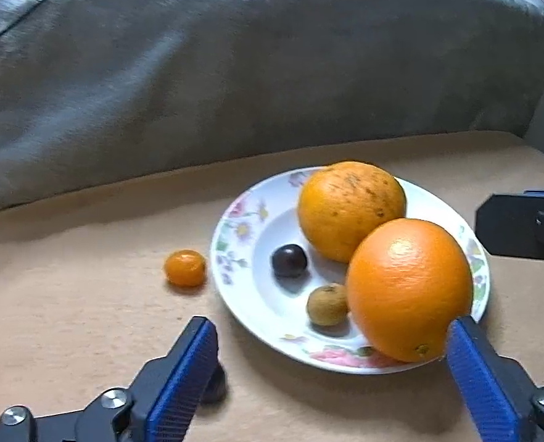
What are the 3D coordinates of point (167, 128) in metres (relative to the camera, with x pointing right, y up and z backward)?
(-0.082, 0.070, -0.280)

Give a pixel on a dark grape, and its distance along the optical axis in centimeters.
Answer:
[289,260], 23.8 centimeters

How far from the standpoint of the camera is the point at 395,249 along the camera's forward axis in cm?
16.5

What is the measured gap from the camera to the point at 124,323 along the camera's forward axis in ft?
0.727

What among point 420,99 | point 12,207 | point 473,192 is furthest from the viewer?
point 420,99

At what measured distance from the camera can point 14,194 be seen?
0.874 ft

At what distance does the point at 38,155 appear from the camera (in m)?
0.251

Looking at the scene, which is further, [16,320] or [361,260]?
[16,320]

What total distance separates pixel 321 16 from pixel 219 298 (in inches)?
8.84

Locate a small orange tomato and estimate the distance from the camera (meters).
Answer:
[184,268], 0.237 meters

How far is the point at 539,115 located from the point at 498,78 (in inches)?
4.82

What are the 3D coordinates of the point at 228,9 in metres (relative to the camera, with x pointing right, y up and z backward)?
(-0.036, 0.150, -0.242)

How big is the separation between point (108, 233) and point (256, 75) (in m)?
0.168

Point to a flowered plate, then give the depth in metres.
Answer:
(242,281), 0.222 metres

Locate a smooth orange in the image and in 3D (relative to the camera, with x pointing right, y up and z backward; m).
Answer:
[405, 290], at (0.056, -0.030, -0.151)

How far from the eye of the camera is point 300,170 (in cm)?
29.3

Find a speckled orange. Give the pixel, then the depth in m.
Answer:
(350, 207), 0.225 m

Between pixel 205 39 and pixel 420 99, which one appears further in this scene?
pixel 420 99

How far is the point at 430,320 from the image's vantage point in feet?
0.478

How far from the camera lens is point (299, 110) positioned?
316 mm

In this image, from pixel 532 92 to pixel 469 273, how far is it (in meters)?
0.372

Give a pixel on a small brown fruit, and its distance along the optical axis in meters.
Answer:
(326, 305), 0.207 meters

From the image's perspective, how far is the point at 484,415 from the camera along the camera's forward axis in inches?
2.91
